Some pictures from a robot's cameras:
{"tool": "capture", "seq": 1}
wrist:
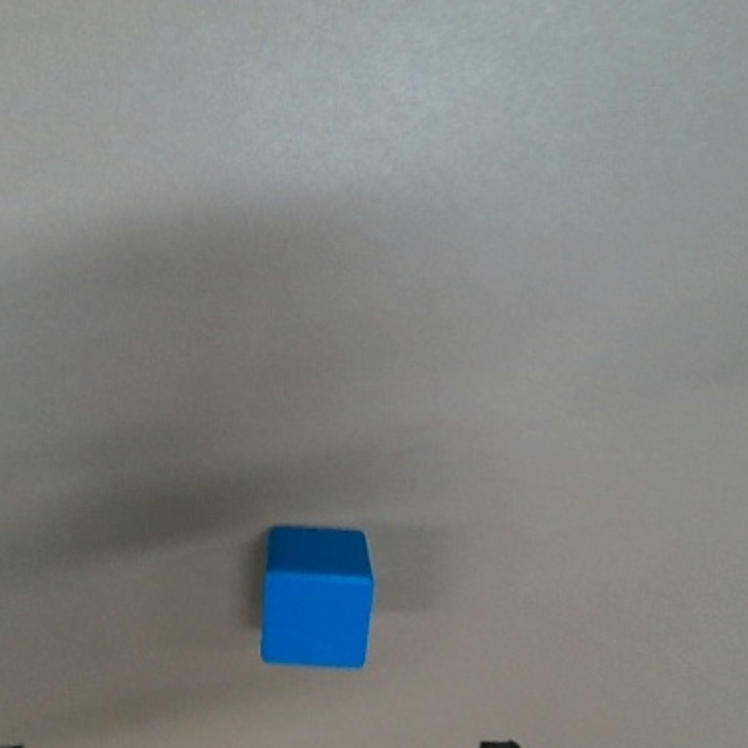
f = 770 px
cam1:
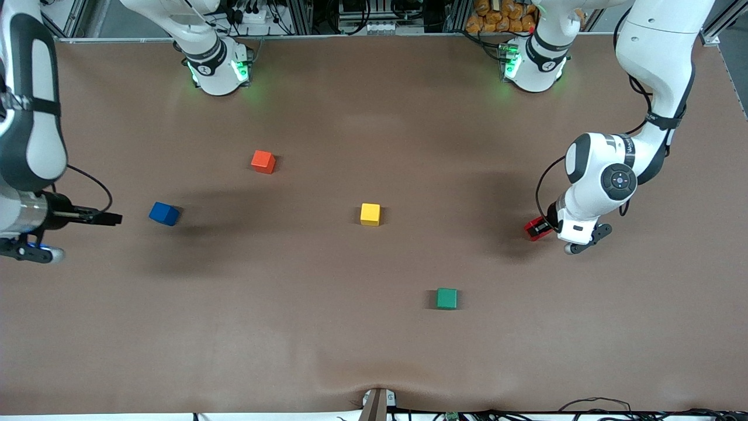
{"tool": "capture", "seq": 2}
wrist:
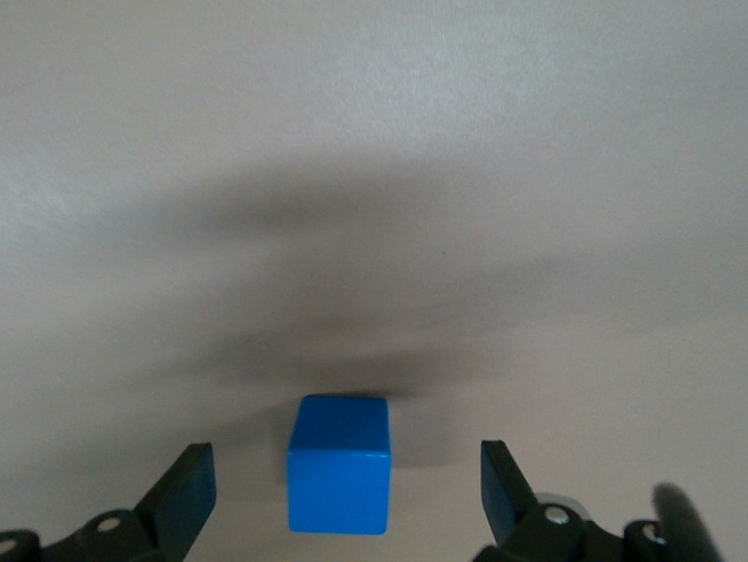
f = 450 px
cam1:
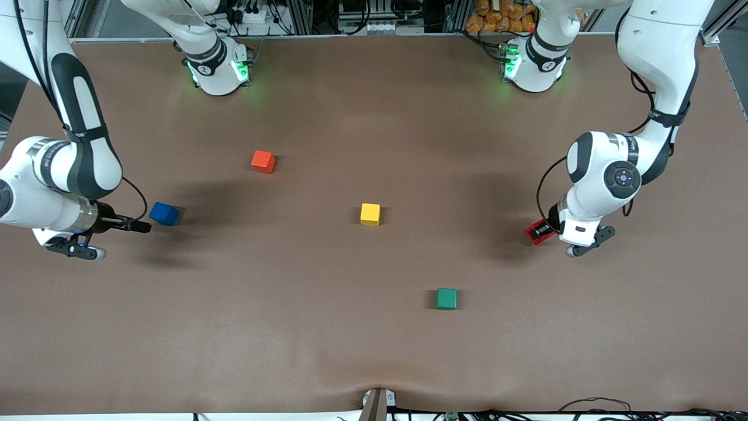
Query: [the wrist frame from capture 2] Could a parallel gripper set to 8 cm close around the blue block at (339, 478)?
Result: yes
